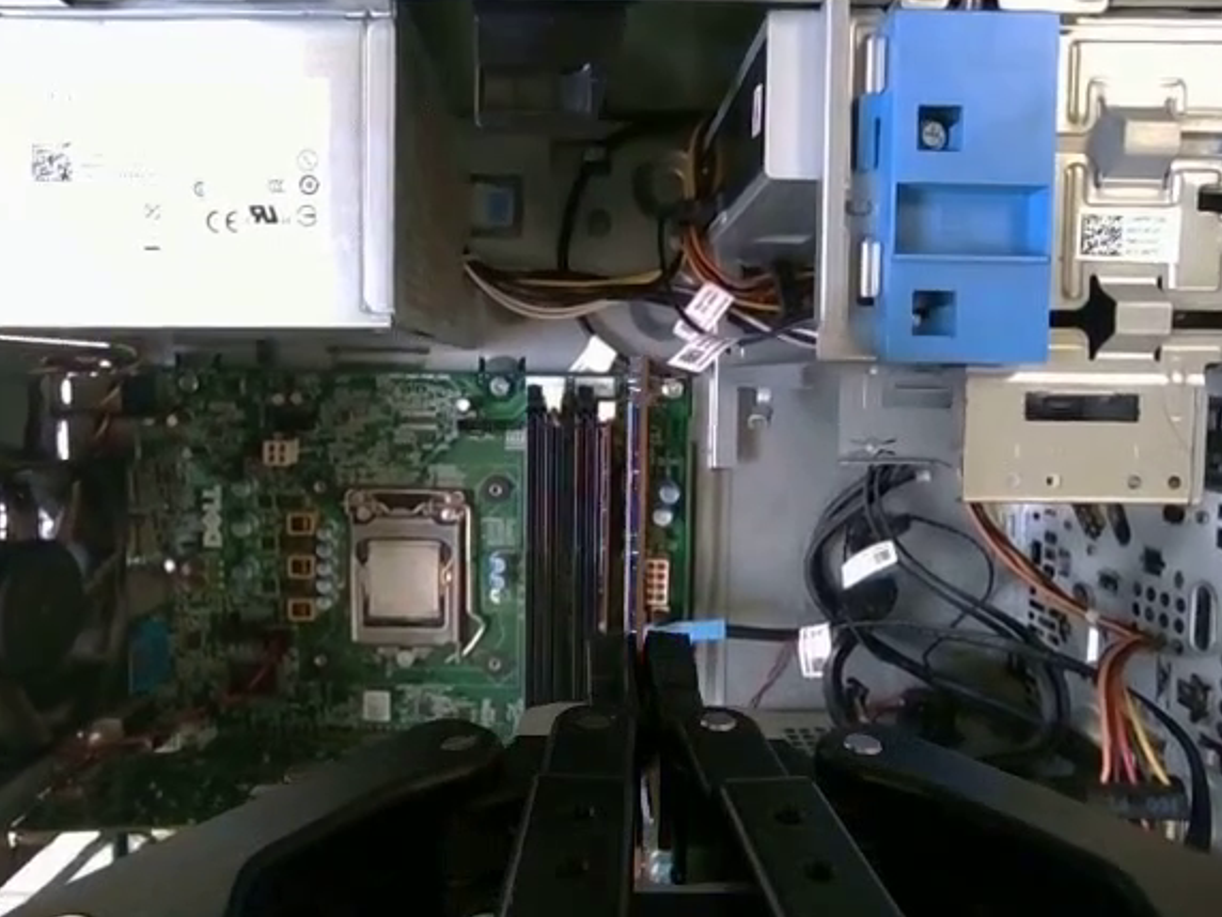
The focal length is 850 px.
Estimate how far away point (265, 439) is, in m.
0.36
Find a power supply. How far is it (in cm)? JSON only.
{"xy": [127, 169], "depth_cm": 21.0}
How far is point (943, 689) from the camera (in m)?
0.35
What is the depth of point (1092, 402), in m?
0.21
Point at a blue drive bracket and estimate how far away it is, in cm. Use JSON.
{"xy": [951, 178], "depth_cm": 19.6}
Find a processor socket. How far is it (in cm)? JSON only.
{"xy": [404, 582], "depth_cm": 35.5}
